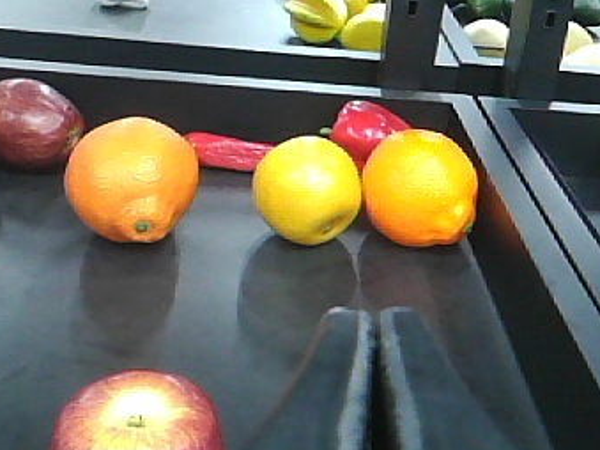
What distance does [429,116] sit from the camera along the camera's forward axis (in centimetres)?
82.0

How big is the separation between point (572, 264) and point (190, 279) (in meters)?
0.269

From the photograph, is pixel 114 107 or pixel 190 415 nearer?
pixel 190 415

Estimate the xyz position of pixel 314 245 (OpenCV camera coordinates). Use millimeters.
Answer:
(11, 16, 688)

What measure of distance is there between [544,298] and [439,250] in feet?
0.547

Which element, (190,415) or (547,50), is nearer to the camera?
(190,415)

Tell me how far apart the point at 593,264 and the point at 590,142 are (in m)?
0.303

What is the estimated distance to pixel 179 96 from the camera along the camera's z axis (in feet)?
2.648

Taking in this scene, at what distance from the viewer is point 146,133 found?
25.56 inches

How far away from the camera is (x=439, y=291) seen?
2.146 feet

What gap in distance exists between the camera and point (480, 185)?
2.302 feet

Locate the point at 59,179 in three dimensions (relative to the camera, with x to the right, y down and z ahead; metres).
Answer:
(-0.203, -0.039, 0.764)

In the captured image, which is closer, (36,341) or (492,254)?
(36,341)

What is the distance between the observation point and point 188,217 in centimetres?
72.5

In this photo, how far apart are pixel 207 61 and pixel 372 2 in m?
0.463

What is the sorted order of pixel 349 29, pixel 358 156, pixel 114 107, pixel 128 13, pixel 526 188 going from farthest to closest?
1. pixel 128 13
2. pixel 349 29
3. pixel 114 107
4. pixel 358 156
5. pixel 526 188

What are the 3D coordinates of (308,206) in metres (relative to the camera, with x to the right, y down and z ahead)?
(0.007, -0.014, 0.652)

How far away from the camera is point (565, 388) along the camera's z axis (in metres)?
0.501

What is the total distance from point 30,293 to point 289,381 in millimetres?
192

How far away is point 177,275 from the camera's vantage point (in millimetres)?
647

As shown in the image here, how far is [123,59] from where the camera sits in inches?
35.40

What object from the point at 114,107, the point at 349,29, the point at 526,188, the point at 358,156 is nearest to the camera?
the point at 526,188
